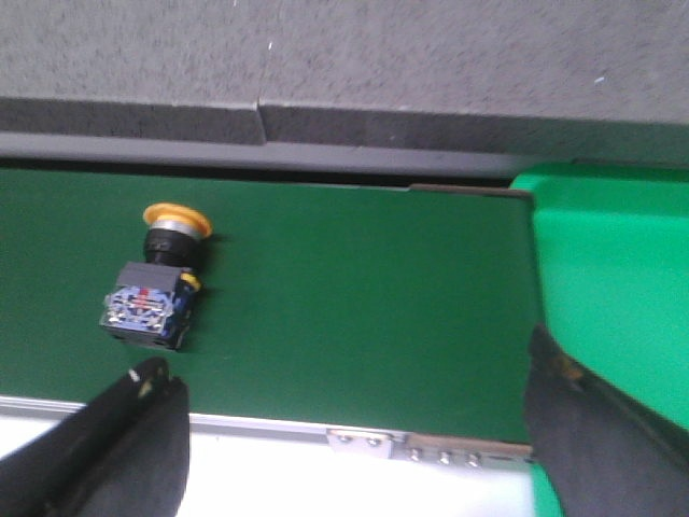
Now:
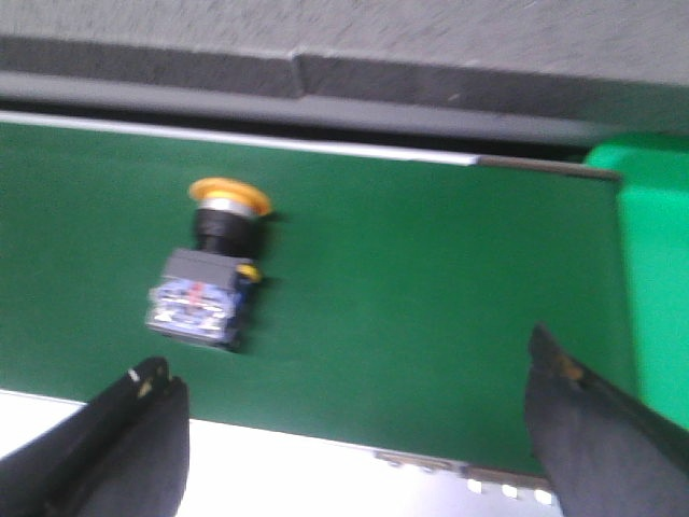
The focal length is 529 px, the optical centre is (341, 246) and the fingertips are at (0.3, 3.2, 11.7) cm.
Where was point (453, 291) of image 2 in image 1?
[384, 294]
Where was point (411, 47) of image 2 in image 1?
[354, 97]
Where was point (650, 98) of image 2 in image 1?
[554, 130]
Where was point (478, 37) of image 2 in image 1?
[408, 87]
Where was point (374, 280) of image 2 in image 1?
[309, 287]
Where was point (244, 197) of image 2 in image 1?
[190, 220]
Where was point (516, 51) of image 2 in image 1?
[439, 97]
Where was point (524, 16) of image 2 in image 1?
[446, 70]
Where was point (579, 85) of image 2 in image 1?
[494, 122]
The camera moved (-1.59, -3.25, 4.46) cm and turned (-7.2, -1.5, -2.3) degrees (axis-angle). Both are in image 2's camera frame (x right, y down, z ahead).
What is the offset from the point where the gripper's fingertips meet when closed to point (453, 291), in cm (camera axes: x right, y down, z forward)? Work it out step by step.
Same point in image 1: (384, 294)
Lens distortion: small
Without the rotation = (384, 294) rotated by (7.2, 1.5, 2.3) degrees = (397, 229)
Parallax in y = 229 - 291 = -62 px
Pixels from centre = 229 - 246 = -17 px
Depth = (focal length · move down - pixels from centre · move ahead) / parallax = (529 · (-3.25) - (-17) · 4.46) / (-62) = (-1719.25 - (-75.82)) / (-62) = -1643.43 / (-62) = 26.5 cm
Right of the camera = (x - centre x) · depth / focal length = (453 - 341) · 26.5 / 529 = 5.6 cm
Down from the camera = (y - centre y) · depth / focal length = (291 - 246) · 26.5 / 529 = 2.3 cm
From the fingertips = (right, down, depth) - fingertips = (5.6, 2.3, 26.5) - (0.3, 3.2, 11.7) = (5.3, -0.9, 14.8) cm
Would the fingertips close on that exact spot? no
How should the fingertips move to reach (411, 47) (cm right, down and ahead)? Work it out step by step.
Same point in image 1: (354, 97)
Lens distortion: small
Without the rotation = (354, 97) rotated by (7.2, 1.5, 2.3) degrees = (376, 23)
Parallax in x = 376 - 411 = -35 px
Pixels from centre = 376 - 341 = 35 px
Depth = (focal length · move right - pixels from centre · move ahead) / parallax = (529 · (-1.59) - 35 · 4.46) / (-35) = (-841.11 - 156.1) / (-35) = -997.21 / (-35) = 28.5 cm
Right of the camera = (x - centre x) · depth / focal length = (411 - 341) · 28.5 / 529 = 3.8 cm
Down from the camera = (y - centre y) · depth / focal length = (47 - 246) · 28.5 / 529 = -10.7 cm
From the fingertips = (right, down, depth) - fingertips = (3.8, -10.7, 28.5) - (0.3, 3.2, 11.7) = (3.5, -13.9, 16.8) cm
Would the fingertips close on that exact spot? no
